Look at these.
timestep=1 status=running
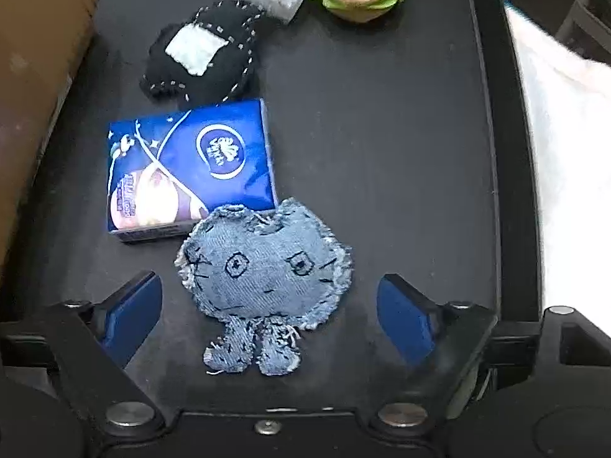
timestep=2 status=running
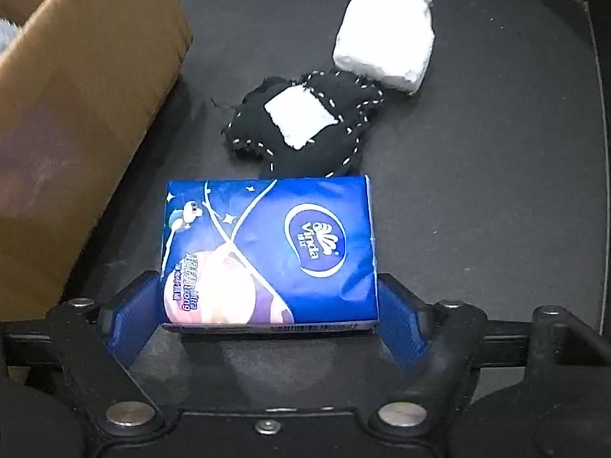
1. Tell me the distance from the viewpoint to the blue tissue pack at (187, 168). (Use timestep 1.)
The camera is 18.8 cm from the blue tissue pack at (187, 168).
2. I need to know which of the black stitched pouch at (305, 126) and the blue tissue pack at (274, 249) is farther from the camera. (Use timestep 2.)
The black stitched pouch is the more distant one.
